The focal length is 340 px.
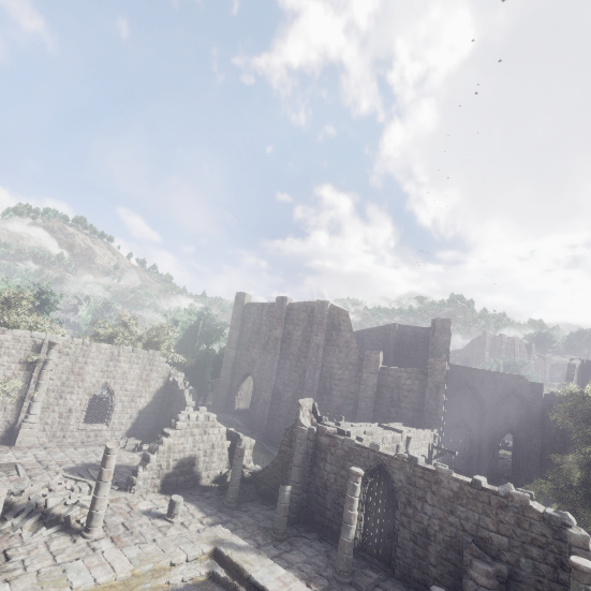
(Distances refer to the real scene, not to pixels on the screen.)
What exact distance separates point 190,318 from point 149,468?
2908cm

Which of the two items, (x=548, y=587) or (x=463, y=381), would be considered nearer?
(x=548, y=587)

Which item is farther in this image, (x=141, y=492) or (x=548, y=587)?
(x=141, y=492)

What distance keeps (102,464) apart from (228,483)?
28.3 ft

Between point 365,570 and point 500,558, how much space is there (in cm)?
516

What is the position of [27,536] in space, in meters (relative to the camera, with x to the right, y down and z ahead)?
(-9.79, 8.86, 11.93)

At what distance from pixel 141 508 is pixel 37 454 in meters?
9.06

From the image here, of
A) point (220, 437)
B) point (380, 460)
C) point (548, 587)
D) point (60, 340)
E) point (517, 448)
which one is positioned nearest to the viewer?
point (548, 587)

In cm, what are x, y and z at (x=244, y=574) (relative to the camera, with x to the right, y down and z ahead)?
(-186, 1000, 1202)

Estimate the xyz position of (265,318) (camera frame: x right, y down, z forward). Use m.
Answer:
(-3.13, 2.46, 34.52)

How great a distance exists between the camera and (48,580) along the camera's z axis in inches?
379

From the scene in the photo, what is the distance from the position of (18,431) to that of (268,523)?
53.4 ft

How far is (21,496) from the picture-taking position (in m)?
13.5

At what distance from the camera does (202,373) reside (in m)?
36.9

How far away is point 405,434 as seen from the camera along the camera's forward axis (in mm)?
22025

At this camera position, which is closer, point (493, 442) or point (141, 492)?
point (141, 492)

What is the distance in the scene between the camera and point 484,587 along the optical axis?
11.9 meters

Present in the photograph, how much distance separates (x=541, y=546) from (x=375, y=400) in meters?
16.6

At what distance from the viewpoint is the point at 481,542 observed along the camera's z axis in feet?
42.3

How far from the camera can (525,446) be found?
32.3 meters

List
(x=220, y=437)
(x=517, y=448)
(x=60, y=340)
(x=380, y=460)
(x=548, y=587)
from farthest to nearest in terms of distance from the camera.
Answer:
1. (x=517, y=448)
2. (x=60, y=340)
3. (x=220, y=437)
4. (x=380, y=460)
5. (x=548, y=587)

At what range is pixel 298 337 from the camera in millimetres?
32527

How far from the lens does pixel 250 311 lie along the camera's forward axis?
35.5 m
